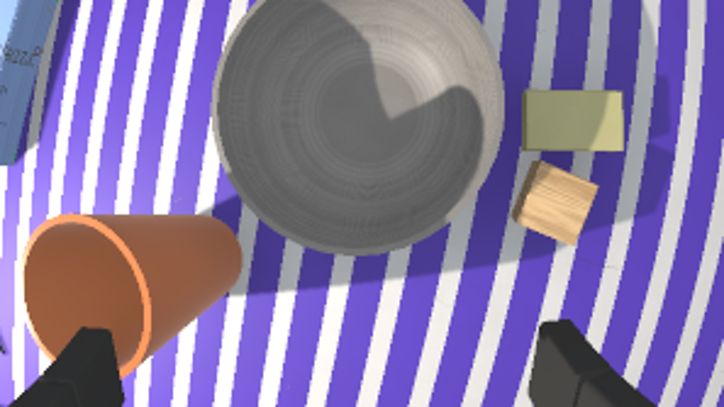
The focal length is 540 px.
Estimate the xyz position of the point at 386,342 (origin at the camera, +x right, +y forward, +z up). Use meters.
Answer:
(0.013, 0.273, -0.071)

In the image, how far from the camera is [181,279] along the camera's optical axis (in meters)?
0.204

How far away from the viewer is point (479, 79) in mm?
227

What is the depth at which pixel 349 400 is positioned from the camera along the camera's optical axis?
0.279 m

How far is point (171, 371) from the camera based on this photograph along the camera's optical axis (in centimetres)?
29.7

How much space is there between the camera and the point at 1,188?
0.312 m

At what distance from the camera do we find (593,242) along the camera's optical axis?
251mm

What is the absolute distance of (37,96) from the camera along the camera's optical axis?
30.1 cm

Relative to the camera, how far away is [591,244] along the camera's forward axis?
0.251 m

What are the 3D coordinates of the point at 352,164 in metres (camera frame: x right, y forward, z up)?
(-0.005, 0.264, 0.019)
